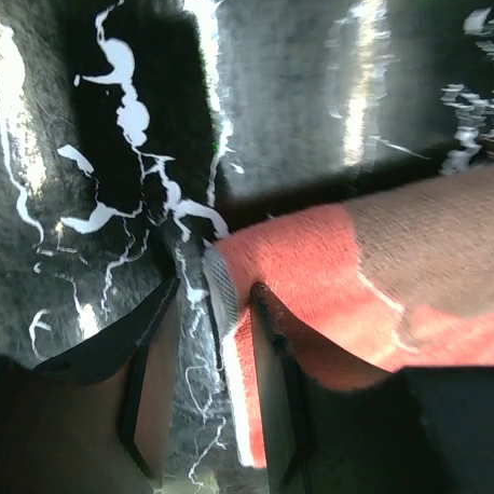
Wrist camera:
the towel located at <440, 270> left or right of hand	Right.
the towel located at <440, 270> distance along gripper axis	0.2 inches.
